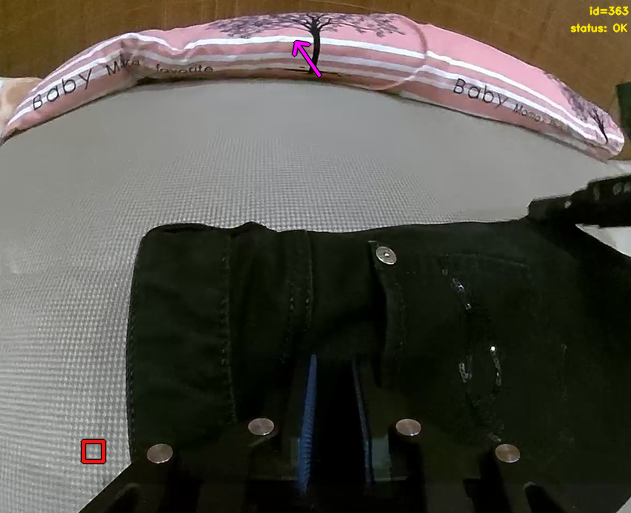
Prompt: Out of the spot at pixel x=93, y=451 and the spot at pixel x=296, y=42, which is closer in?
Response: the spot at pixel x=93, y=451

